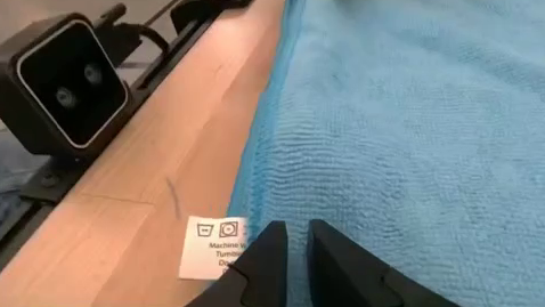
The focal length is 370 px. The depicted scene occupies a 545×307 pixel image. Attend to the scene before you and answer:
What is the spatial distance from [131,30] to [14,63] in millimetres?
83

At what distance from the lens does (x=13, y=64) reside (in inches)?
5.16

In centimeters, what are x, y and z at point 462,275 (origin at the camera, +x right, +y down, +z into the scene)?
(5.2, 3.3, 10.1)

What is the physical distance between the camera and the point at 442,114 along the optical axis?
0.15 m

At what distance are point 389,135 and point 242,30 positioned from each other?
0.445ft

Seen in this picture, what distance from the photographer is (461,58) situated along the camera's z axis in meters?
0.17

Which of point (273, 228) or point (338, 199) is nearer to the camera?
point (273, 228)

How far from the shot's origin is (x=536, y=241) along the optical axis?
0.11 metres

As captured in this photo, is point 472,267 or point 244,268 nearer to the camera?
point 244,268

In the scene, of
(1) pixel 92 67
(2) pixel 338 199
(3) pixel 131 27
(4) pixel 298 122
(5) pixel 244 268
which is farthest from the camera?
(3) pixel 131 27

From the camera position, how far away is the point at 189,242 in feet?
0.40

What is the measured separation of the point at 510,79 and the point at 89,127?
0.18m

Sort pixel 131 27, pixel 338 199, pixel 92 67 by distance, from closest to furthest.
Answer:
pixel 338 199 < pixel 92 67 < pixel 131 27

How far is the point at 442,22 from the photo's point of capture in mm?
192

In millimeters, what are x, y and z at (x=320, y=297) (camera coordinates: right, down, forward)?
(12, 35, 89)

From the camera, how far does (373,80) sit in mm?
167

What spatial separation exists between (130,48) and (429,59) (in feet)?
0.50

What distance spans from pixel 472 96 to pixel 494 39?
1.77 inches

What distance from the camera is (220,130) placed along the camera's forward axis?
0.17 m

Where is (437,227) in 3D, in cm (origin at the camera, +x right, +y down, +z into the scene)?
(4.9, 2.2, 11.1)

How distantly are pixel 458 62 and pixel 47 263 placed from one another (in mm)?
187

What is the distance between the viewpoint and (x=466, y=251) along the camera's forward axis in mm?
106

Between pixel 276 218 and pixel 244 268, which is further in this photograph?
pixel 276 218
